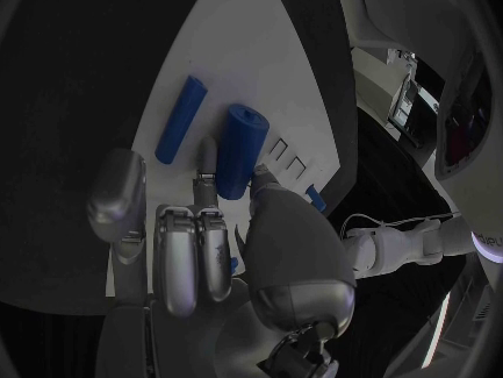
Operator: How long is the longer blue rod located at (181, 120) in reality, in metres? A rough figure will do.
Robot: About 0.05 m, I think.
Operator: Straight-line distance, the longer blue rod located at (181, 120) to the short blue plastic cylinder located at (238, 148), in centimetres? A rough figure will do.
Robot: Straight line: 4 cm.
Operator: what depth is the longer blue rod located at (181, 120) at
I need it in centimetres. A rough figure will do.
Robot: It's about 9 cm away.
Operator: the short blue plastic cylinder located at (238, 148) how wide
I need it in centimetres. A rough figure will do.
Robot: It's about 3 cm across.
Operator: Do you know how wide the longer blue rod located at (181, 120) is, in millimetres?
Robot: About 15 mm.
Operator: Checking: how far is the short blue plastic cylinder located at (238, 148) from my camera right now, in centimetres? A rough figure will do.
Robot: The depth is 11 cm.
